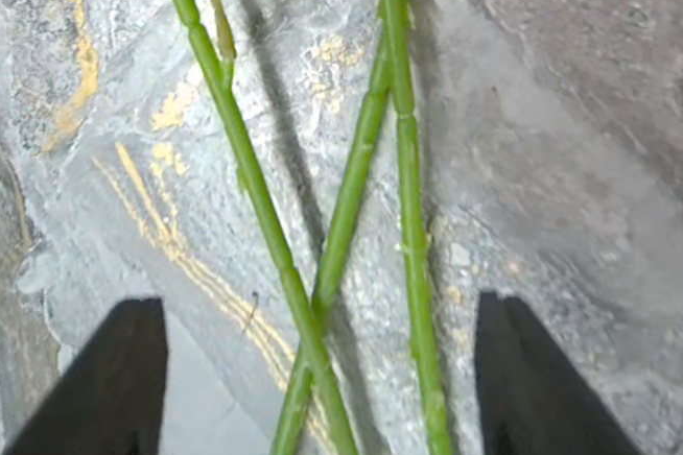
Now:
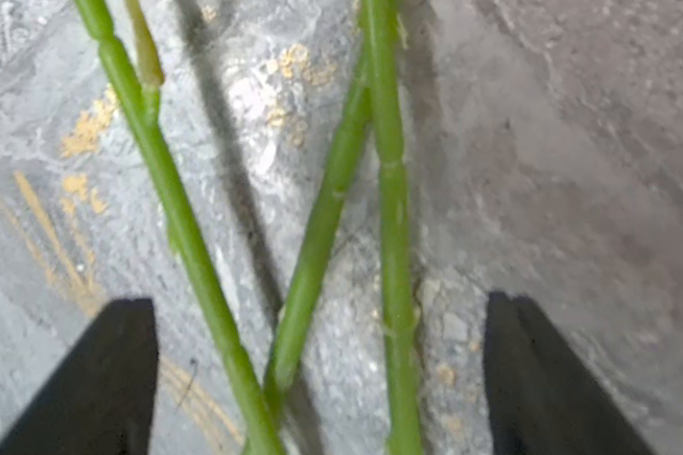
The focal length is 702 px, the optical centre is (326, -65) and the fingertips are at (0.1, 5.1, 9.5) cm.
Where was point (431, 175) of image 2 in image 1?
[438, 132]
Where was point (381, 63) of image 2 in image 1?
[397, 46]
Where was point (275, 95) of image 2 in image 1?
[317, 74]
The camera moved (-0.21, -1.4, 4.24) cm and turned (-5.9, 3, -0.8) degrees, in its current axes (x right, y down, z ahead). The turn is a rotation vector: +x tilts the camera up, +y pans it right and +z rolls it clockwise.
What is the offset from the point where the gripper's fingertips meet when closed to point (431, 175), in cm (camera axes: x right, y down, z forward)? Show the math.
Same point in image 1: (438, 132)
Lens distortion: small
Without the rotation = (438, 132) rotated by (5.9, -3, 0.8) degrees = (396, 56)
Parallax in y = 56 − 175 = -119 px
Pixels from centre = 56 − (-65) = 121 px
Depth = (focal length × move down − pixels from centre × move ahead) / parallax = (702 × (-1.4) − 121 × 4.24) / (-119) = (-982.8 − 513.04) / (-119) = -1495.84 / (-119) = 12.6 cm
Right of the camera ≈ 1.9 cm
Down from the camera ≈ 4.0 cm
From the fingertips = (right, down, depth) − fingertips = (1.9, 4.0, 12.6) − (0.1, 5.1, 9.5) = (1.8, -1.1, 3.1) cm
If I closed now, would that point be between the fingertips? no
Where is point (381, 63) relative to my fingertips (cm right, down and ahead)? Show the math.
Same point in image 1: (397, 46)
Lens distortion: small
Without the rotation = (397, 46) rotated by (5.9, -3, 0.8) degrees = (358, -27)
Parallax in y = -27 − 63 = -90 px
Pixels from centre = -27 − (-65) = 38 px
Depth = (focal length × move down − pixels from centre × move ahead) / parallax = (702 × (-1.4) − 38 × 4.24) / (-90) = (-982.8 − 161.12) / (-90) = -1143.92 / (-90) = 12.7 cm
Right of the camera = (x − centre x) × depth / focal length = (381 − 326) × 12.7 / 702 = 1.0 cm
Down from the camera = (y − centre y) × depth / focal length = (63 − (-65)) × 12.7 / 702 = 2.3 cm
From the fingertips = (right, down, depth) − fingertips = (1.0, 2.3, 12.7) − (0.1, 5.1, 9.5) = (0.9, -2.8, 3.2) cm
If I closed now, would that point be between the fingertips? no
